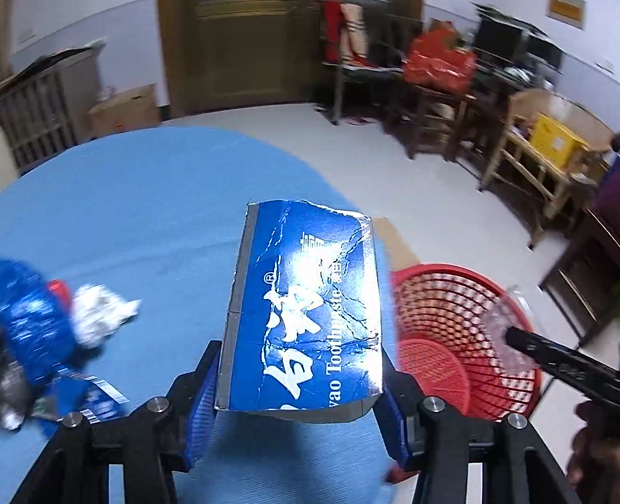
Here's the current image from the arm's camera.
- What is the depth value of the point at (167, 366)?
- about 0.205 metres
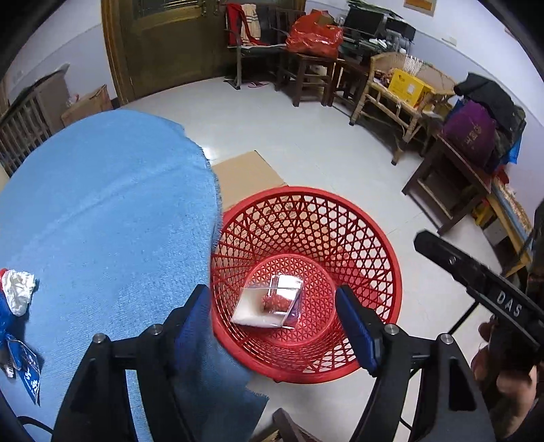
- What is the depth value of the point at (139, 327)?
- about 0.128 metres
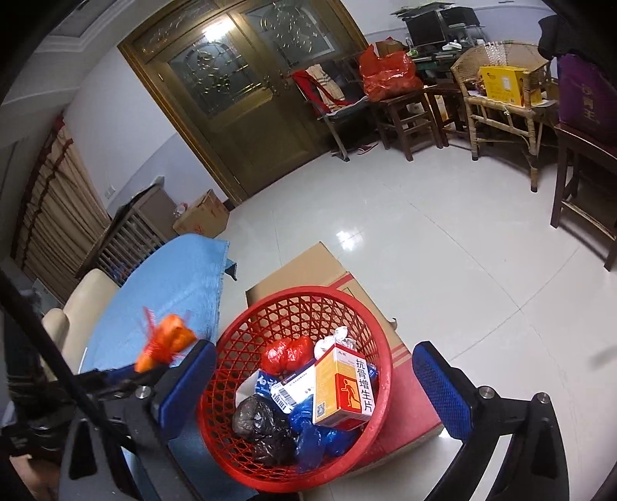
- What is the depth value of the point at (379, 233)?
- about 1.196 metres
